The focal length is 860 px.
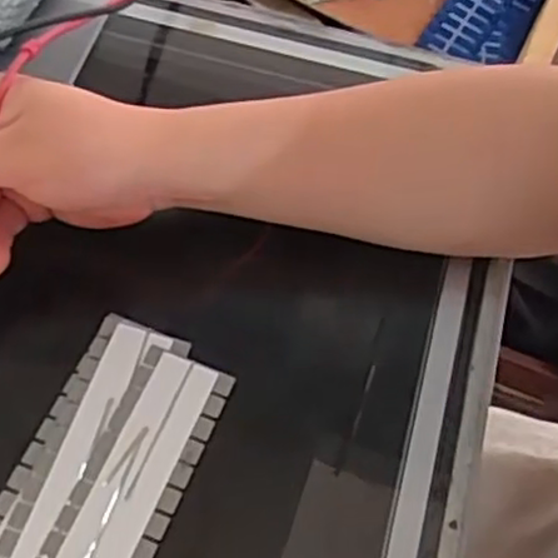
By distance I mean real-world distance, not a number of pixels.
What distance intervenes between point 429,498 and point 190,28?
286mm

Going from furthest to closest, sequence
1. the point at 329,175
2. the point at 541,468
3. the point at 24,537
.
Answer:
1. the point at 541,468
2. the point at 329,175
3. the point at 24,537

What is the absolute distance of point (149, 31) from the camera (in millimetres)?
482

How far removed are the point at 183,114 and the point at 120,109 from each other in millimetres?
27

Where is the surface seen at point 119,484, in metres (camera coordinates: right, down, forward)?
(-0.062, 0.080, 0.340)

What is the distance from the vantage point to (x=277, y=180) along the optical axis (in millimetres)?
361

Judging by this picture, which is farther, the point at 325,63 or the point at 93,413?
the point at 325,63

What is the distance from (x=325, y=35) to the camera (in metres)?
0.478

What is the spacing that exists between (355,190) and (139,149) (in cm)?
9.4

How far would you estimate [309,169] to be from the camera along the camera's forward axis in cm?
36.1

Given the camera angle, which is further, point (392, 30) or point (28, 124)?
point (392, 30)

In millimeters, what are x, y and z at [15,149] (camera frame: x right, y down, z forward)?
(-101, -50, 330)

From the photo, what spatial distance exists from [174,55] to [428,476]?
27.9 cm

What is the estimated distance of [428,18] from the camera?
582 millimetres

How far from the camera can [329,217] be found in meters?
0.374

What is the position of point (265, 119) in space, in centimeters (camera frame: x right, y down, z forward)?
(-0.6, -6.8, 36.4)

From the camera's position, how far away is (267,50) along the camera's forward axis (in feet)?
1.552

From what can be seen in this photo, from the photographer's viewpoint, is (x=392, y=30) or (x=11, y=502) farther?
(x=392, y=30)

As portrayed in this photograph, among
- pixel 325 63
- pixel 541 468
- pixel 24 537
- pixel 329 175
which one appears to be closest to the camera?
pixel 24 537

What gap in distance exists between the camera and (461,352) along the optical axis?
38.2 centimetres

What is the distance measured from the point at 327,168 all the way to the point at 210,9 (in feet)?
0.560

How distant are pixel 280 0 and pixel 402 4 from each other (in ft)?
0.275

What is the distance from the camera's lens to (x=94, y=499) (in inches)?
13.23
